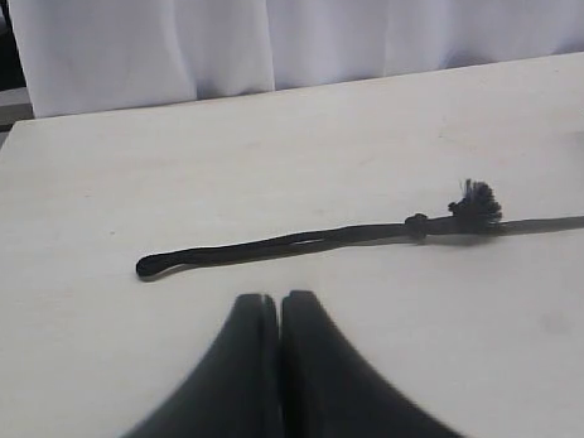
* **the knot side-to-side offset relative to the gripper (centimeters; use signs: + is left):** -10.2
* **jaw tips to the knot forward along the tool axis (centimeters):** 31.9
